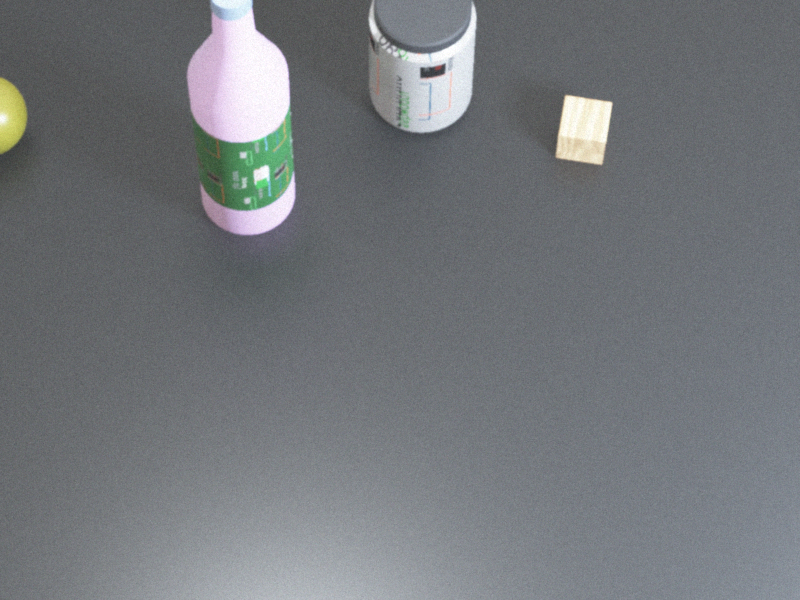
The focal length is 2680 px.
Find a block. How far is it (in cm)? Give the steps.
Position in the image: (583, 129)
Edge pixels: (578, 160), (588, 99)
Size in pixels = √((588 - 578)² + (160 - 99)²) = 62 px
Physical size ≈ 5.1 cm
Depth = focal length × physical size / size in pixels = 2680 × 5.1 / 62 = 220.5 cm
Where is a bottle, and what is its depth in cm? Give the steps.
Position in the image: (241, 123)
Edge pixels: (192, 120), (289, 113)
Size in pixels = √((289 - 192)² + (120 - 113)²) = 97 px
Physical size ≈ 7.4 cm
Depth = focal length × physical size / size in pixels = 2680 × 7.4 / 97 = 204.5 cm
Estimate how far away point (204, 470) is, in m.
2.078
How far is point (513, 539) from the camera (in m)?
2.054
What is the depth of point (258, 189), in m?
2.107
